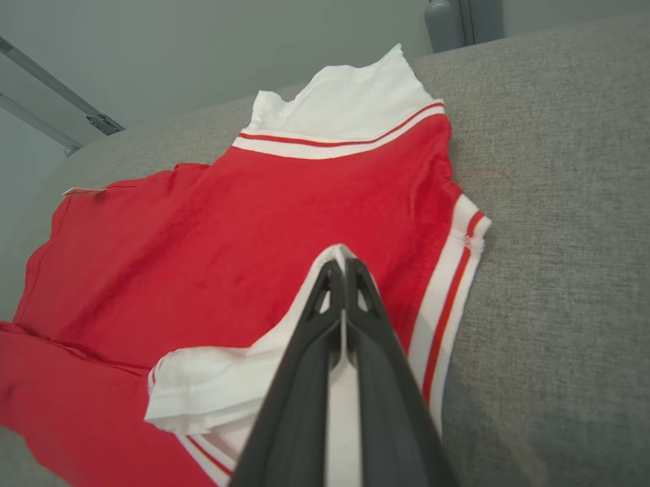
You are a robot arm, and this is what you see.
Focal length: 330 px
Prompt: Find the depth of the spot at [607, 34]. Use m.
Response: About 0.177 meters from the camera.

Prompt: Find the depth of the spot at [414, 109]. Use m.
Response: About 0.196 meters from the camera.

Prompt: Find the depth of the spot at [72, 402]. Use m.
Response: About 0.215 meters from the camera.

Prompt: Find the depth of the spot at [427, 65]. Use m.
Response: About 0.234 meters from the camera.

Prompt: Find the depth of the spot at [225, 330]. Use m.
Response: About 0.185 meters from the camera.

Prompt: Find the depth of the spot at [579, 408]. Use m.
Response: About 0.109 meters from the camera.

